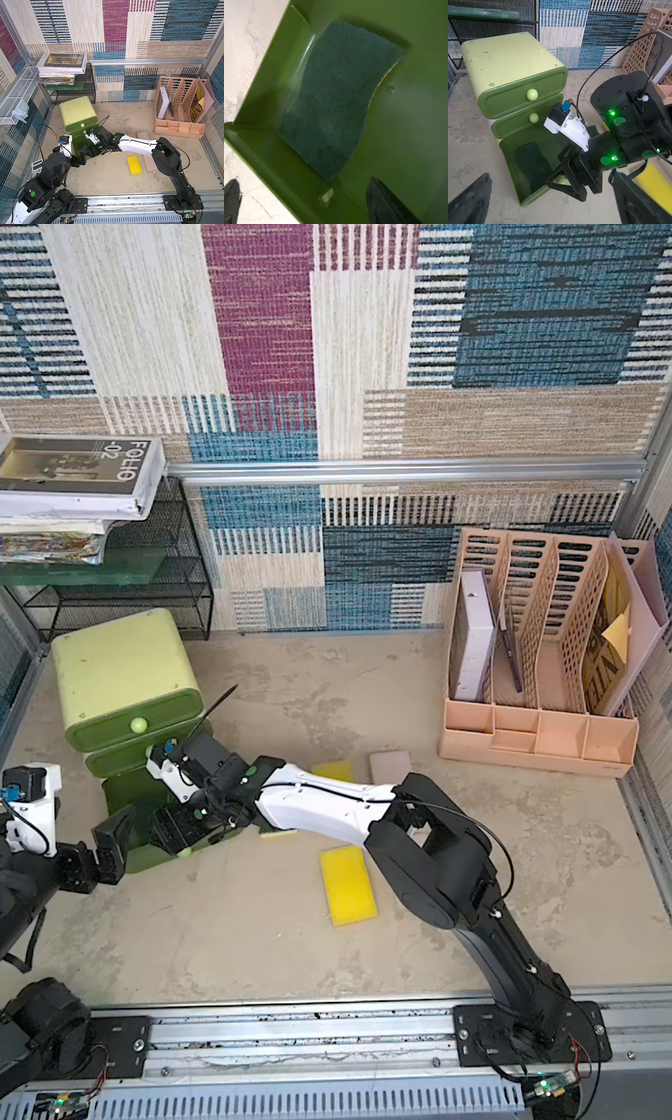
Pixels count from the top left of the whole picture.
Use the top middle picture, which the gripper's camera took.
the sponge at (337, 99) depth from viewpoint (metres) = 0.160
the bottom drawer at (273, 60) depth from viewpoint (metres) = 0.155
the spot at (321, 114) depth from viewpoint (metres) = 0.163
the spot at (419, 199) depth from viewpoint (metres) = 0.150
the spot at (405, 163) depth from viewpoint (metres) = 0.153
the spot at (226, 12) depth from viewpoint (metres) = 0.230
